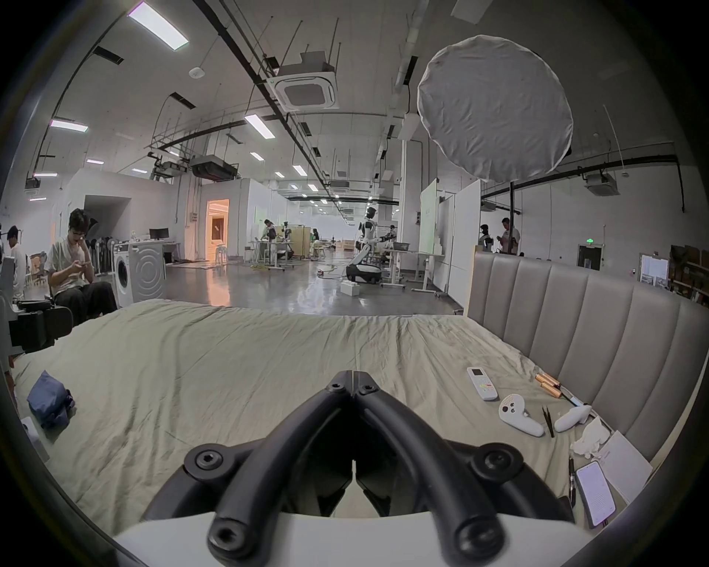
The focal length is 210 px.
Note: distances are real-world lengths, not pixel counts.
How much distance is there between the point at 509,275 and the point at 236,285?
403.2 centimetres

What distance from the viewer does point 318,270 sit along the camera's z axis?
207.42 inches

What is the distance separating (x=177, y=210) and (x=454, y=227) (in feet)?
26.935

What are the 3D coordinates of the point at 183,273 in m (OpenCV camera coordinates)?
(-4.376, -0.261, 4.196)

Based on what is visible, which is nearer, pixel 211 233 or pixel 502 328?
pixel 502 328

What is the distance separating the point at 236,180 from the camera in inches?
234.96

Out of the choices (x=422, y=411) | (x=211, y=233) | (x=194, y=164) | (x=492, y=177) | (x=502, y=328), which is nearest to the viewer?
(x=422, y=411)

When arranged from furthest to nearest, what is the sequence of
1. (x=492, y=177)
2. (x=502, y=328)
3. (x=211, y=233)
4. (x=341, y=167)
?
(x=341, y=167) → (x=211, y=233) → (x=492, y=177) → (x=502, y=328)

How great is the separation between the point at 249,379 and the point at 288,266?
5.712 m

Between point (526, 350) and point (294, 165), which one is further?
point (294, 165)

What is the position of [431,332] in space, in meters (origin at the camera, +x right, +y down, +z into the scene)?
(0.322, 0.204, 0.823)

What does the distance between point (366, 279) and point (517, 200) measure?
754.5cm

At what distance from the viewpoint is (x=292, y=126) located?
449.5cm

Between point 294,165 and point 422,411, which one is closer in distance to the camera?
point 422,411

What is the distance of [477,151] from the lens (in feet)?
2.840

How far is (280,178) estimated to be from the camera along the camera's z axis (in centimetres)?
697.3

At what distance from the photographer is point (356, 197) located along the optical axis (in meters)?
7.121

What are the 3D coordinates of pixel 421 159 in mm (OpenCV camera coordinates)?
(1986, -3709, 5358)

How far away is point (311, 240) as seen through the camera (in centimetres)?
678.1

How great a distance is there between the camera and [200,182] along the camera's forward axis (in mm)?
5712

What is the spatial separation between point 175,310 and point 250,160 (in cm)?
777.7

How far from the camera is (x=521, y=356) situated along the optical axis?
22.10 inches

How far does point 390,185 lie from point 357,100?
3.219 meters
